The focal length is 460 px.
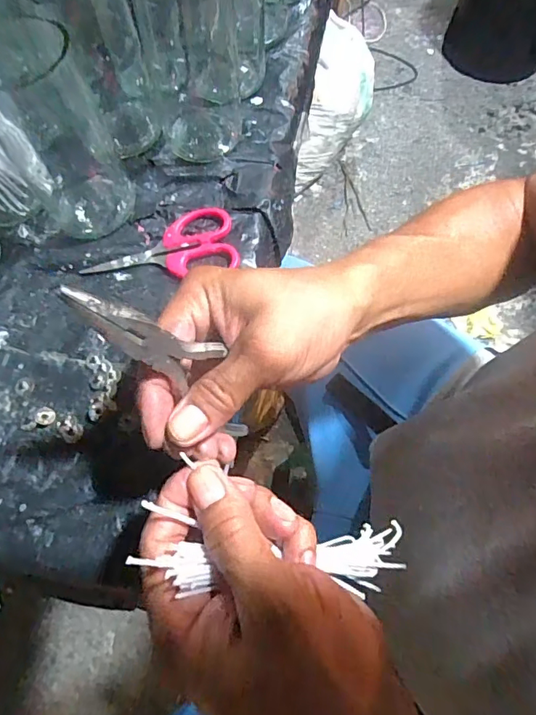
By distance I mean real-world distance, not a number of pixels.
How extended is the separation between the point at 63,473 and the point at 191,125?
289mm

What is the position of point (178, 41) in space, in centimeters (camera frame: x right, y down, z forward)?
(-8.7, -30.7, 38.3)

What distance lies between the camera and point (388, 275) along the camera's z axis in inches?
11.04

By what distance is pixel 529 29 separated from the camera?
125.3 cm

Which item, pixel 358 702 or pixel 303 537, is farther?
pixel 303 537

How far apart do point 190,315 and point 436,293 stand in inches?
7.33

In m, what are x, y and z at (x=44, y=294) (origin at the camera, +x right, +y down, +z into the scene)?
(-0.166, -0.052, 0.324)

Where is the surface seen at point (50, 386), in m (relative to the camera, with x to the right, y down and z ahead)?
(-0.145, 0.014, 0.303)

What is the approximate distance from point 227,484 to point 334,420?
329 millimetres

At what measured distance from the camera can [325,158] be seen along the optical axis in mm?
1152

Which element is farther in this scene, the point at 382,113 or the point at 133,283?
the point at 382,113

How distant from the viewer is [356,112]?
1097 millimetres

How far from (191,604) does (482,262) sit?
0.941 ft

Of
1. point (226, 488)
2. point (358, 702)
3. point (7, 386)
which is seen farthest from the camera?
point (7, 386)

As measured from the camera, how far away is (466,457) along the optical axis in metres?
0.304

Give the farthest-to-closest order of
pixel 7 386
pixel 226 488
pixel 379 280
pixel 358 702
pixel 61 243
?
pixel 61 243
pixel 7 386
pixel 379 280
pixel 226 488
pixel 358 702

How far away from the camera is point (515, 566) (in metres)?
0.255

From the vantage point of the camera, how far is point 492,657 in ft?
0.879

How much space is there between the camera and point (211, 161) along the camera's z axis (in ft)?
1.186

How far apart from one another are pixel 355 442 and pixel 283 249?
9.92 inches

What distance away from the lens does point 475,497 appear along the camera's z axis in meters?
0.290

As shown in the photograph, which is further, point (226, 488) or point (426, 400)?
point (426, 400)

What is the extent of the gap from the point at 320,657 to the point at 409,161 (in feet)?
4.426
